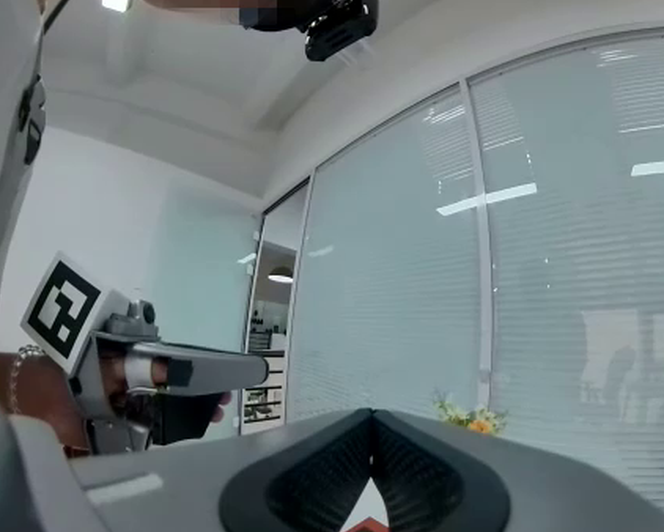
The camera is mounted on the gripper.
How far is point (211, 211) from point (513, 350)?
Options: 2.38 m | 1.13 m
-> 2.38 m
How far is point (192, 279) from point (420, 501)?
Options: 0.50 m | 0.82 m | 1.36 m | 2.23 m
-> 2.23 m
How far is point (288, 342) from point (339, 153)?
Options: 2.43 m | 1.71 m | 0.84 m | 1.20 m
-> 1.20 m
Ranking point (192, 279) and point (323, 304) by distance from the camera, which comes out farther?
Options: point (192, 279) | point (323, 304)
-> point (192, 279)
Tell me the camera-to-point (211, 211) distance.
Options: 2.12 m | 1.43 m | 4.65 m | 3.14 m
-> 2.12 m
